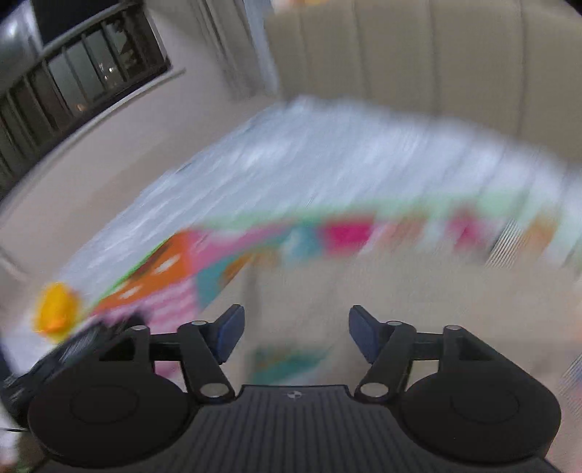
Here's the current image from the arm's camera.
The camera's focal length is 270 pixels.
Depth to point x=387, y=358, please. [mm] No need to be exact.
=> 71mm
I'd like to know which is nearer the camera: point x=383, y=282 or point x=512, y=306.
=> Point x=512, y=306
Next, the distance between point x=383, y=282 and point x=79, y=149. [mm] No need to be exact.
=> 1570mm
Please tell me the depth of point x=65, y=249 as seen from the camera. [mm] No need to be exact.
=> 1125mm
